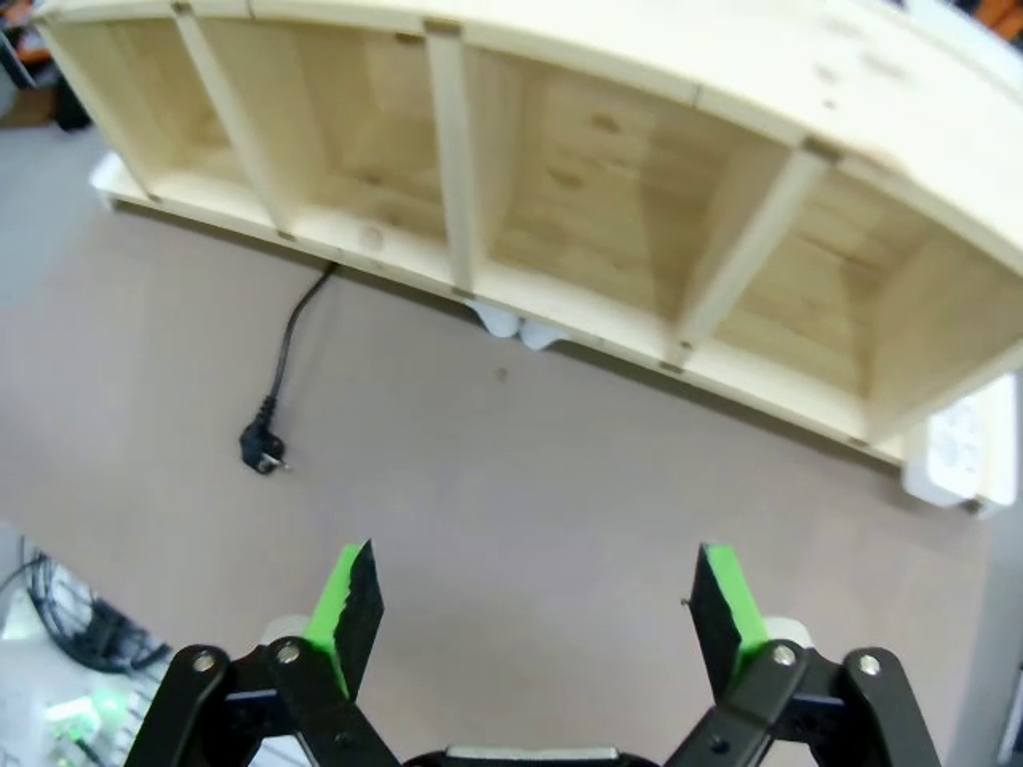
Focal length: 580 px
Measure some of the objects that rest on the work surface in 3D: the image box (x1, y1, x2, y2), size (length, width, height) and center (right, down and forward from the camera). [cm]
black power plug: [240, 264, 337, 476]; [19.2, 4.5, 2.4]; [-20.5, -1.0, 51.4] cm

